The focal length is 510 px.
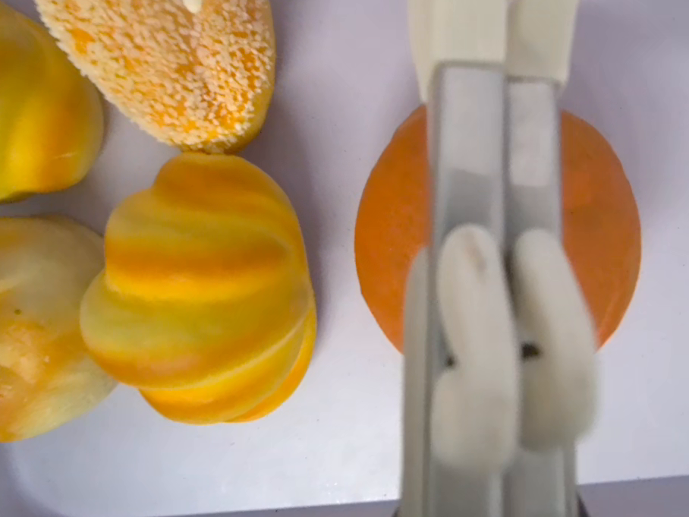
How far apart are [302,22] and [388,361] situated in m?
0.123

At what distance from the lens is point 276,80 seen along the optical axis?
196 mm

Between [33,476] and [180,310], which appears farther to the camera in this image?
[33,476]

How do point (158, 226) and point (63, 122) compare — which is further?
point (63, 122)

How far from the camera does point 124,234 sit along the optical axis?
7.02 inches

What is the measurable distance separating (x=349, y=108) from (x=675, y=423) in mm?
166

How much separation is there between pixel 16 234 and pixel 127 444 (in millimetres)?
97

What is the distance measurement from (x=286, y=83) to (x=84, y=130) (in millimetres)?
74

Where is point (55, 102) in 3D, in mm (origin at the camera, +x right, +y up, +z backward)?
(-95, 52, -206)

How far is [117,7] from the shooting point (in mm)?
156

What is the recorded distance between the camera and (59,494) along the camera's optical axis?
278 mm

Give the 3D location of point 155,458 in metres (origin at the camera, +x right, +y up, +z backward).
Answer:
(-0.075, -0.078, -0.257)

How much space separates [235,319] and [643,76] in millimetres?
152

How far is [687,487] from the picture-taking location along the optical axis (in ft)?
0.582

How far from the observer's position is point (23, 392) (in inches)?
8.35

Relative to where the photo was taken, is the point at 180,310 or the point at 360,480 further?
the point at 360,480

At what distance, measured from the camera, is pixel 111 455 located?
0.264m

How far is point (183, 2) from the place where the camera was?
157 mm

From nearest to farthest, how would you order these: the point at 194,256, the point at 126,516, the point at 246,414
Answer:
the point at 194,256 → the point at 246,414 → the point at 126,516

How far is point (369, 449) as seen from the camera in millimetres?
221

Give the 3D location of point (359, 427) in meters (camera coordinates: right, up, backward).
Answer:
(0.009, -0.064, -0.220)

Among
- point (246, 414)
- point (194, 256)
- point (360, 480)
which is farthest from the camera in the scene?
point (360, 480)

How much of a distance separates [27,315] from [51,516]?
0.120 m
